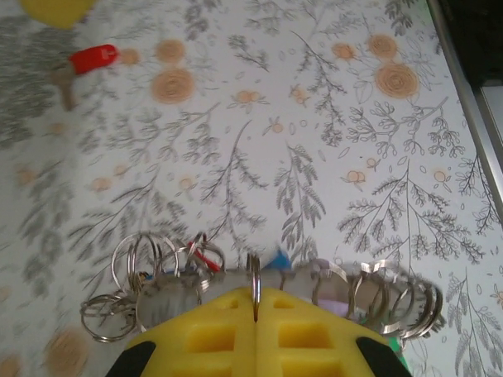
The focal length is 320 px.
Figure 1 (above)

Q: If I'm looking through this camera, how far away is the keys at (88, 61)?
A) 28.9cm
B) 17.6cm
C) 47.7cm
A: A
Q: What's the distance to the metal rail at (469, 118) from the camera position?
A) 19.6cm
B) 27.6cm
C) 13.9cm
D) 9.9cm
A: B
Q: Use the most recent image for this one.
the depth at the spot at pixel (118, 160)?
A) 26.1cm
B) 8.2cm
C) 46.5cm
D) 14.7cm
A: A
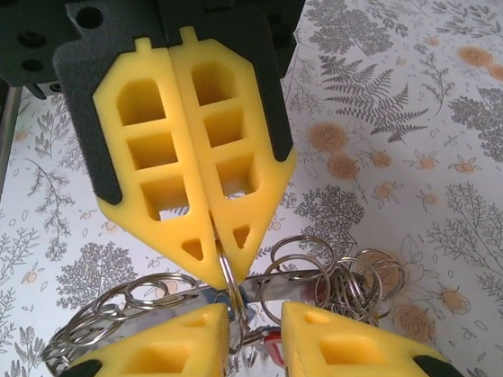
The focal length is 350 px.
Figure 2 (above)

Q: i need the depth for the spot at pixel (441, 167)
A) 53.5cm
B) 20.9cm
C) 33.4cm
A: C
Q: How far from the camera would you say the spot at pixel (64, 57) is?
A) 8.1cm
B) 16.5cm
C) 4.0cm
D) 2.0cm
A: A
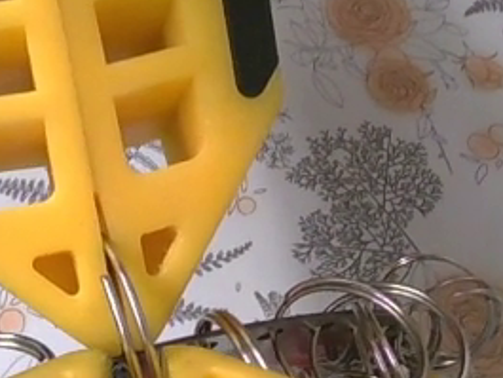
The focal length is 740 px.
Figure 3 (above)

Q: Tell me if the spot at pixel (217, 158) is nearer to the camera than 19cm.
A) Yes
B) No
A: A
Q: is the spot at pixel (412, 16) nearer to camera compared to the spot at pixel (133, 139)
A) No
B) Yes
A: A
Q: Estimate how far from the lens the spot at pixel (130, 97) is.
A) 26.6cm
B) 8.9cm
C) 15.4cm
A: B
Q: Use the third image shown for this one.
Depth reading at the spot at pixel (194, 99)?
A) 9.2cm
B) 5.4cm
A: A
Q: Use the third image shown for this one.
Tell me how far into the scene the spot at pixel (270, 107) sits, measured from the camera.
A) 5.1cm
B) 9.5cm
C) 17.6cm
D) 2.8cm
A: B
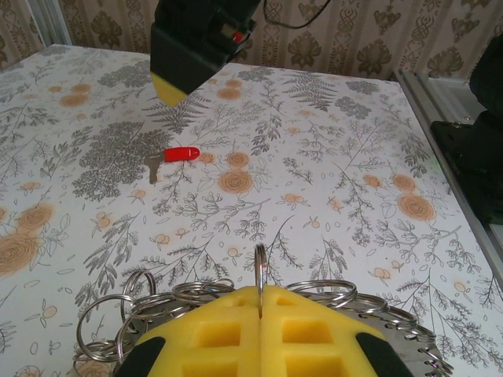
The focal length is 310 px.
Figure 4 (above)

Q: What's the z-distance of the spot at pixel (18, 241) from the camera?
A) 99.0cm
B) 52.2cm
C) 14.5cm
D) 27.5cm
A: D
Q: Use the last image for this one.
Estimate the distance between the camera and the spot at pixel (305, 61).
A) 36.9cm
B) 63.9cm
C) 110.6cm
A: B
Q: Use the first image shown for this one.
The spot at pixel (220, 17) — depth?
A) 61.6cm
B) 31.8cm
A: B
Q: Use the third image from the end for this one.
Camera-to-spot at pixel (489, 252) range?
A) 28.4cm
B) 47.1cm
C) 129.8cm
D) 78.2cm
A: A
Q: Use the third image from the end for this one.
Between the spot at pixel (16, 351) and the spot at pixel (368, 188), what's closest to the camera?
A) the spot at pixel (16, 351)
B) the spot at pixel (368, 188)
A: A
